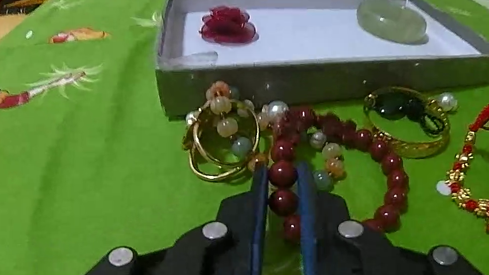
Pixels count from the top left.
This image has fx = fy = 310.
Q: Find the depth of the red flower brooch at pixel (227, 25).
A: 9.6 inches.
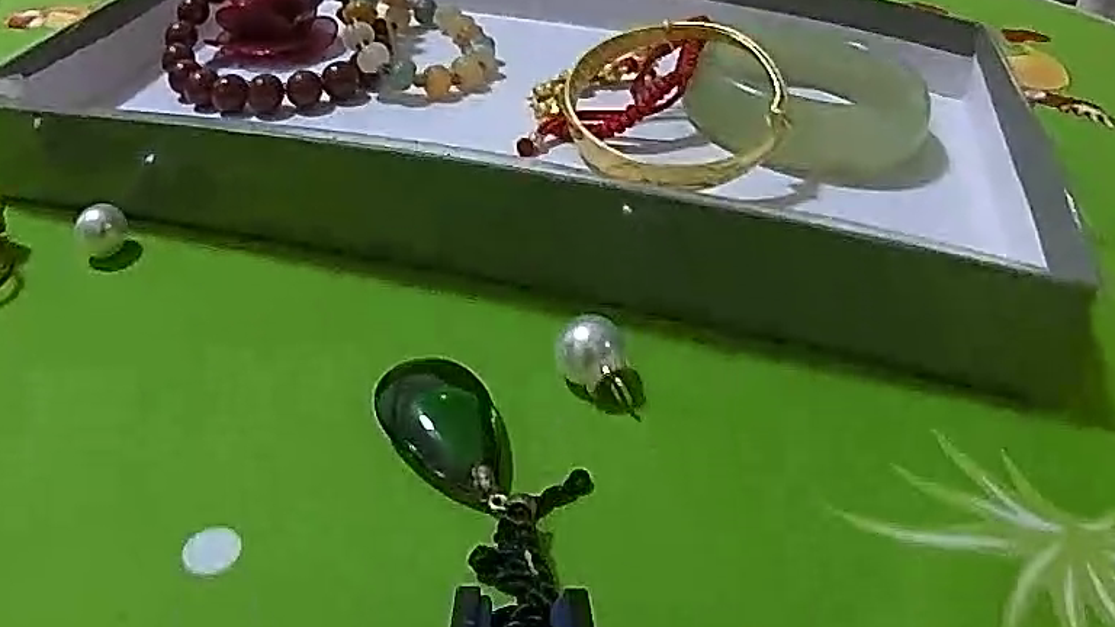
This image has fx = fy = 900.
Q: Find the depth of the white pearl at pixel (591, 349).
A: 6.5 inches.
